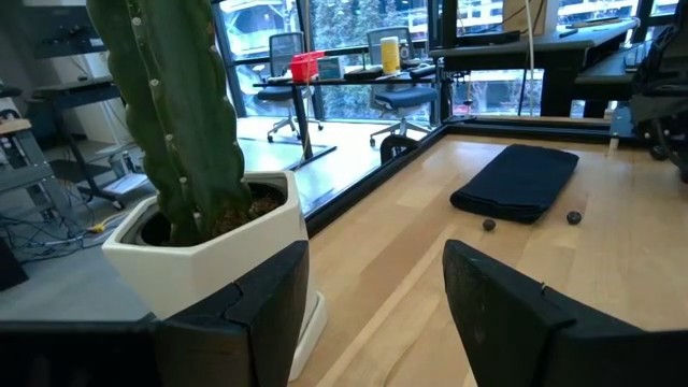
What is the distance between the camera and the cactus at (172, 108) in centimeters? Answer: 21
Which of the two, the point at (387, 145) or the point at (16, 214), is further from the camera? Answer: point at (16, 214)
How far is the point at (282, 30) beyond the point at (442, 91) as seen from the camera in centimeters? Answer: 240
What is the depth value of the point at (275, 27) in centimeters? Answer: 377
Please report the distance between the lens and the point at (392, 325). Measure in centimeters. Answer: 31
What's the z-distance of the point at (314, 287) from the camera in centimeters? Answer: 31
